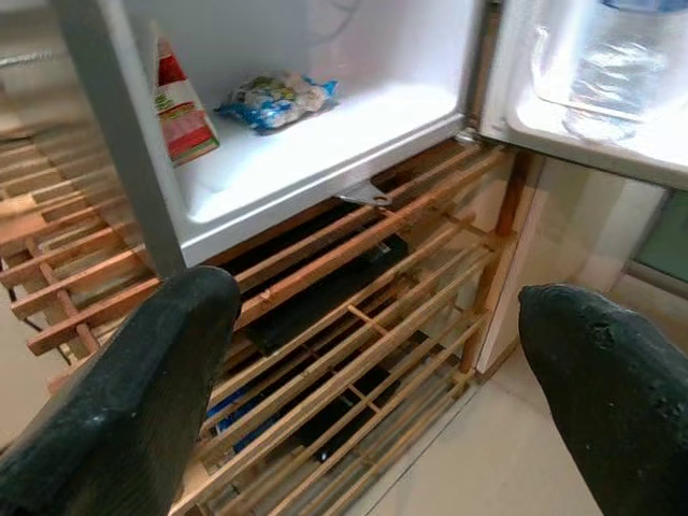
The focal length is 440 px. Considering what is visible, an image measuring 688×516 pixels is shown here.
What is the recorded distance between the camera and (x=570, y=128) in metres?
0.399

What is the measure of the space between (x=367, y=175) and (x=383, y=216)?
0.044 meters

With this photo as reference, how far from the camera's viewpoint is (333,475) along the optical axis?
811 millimetres

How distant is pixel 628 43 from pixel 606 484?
37.4 centimetres

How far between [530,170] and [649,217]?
56.5 cm

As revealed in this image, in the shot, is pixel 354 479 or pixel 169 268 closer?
pixel 169 268

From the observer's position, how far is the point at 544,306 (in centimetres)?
9.1

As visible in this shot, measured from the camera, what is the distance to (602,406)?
0.072 meters

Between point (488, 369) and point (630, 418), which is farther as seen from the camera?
point (488, 369)

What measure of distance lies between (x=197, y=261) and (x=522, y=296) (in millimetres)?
280

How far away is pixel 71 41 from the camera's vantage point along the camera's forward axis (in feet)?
0.728

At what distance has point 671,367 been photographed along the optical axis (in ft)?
0.207

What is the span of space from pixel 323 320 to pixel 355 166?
7.07 inches

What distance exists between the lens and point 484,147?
0.515 metres

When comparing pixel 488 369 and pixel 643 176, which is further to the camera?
pixel 488 369

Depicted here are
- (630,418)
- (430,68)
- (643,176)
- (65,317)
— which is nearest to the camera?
(630,418)

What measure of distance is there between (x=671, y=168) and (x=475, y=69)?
8.60 inches

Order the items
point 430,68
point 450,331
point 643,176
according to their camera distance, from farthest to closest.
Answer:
1. point 450,331
2. point 430,68
3. point 643,176

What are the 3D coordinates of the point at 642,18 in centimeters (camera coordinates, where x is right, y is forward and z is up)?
(22.3, 32.1, 17.3)

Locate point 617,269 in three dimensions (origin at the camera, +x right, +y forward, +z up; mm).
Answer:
(717, 1120, -44)

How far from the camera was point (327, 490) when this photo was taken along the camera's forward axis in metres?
0.769

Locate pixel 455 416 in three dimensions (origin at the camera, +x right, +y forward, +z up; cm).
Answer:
(24.5, 93.3, -35.3)

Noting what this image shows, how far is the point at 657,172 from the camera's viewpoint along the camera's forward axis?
1.270 ft
